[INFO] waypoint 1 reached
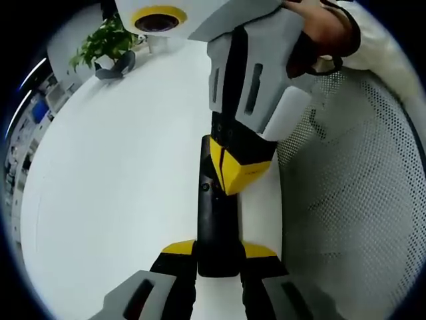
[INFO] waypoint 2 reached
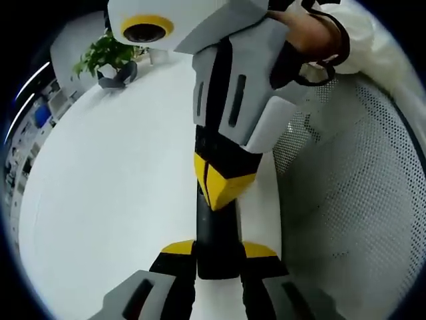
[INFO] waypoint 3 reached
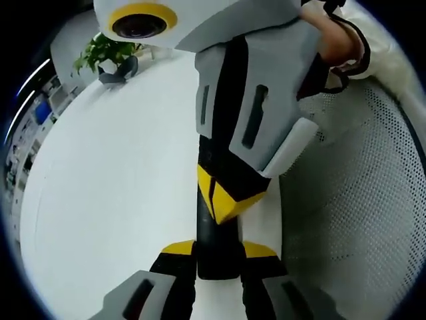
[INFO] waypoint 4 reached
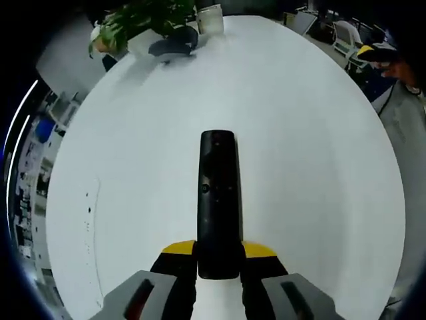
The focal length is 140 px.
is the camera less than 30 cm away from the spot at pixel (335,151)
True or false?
True

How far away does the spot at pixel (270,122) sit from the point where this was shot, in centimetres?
16.8 cm

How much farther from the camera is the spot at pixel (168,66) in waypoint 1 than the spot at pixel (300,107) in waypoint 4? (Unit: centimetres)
14.7 cm

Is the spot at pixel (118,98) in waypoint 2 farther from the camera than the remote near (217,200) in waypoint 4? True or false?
True

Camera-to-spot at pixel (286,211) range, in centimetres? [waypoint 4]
12.9 cm

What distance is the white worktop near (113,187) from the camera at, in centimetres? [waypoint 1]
15.0 cm

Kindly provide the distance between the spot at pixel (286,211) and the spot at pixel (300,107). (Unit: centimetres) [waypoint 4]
15.1 cm

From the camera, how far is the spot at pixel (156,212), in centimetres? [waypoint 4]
15.0 cm

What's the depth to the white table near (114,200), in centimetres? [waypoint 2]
14.6 cm

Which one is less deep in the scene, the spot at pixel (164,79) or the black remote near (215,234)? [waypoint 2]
The black remote near (215,234)

